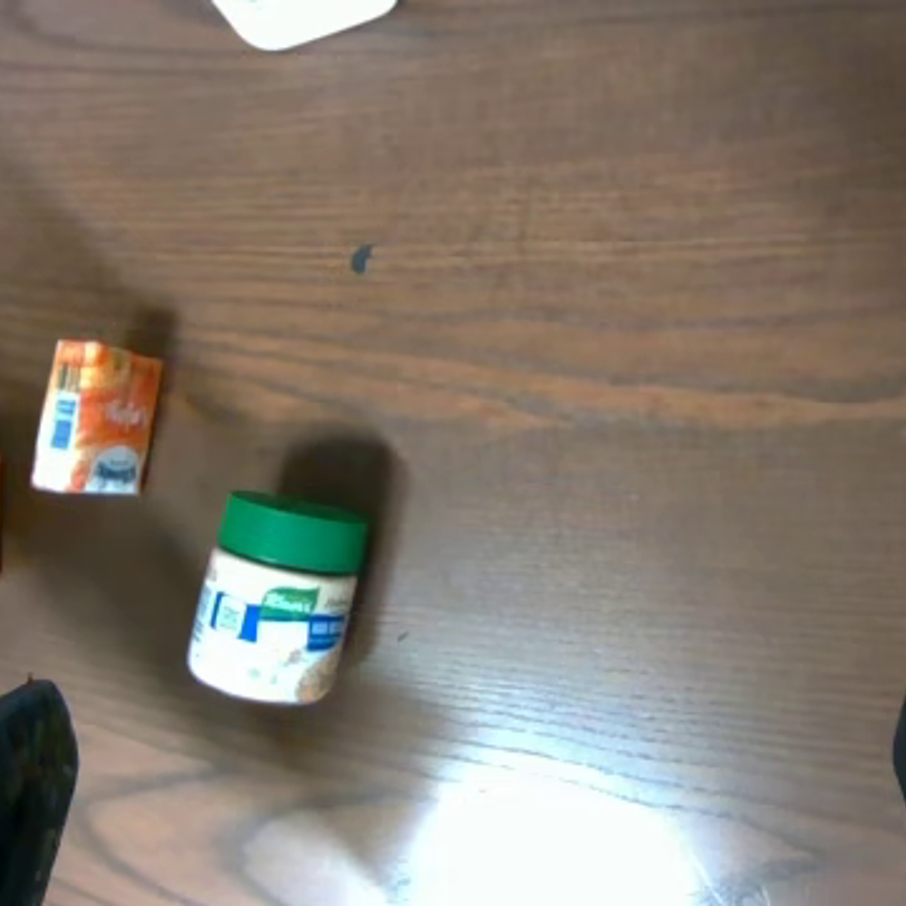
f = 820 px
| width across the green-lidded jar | 0.065 meters |
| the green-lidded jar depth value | 0.349 meters |
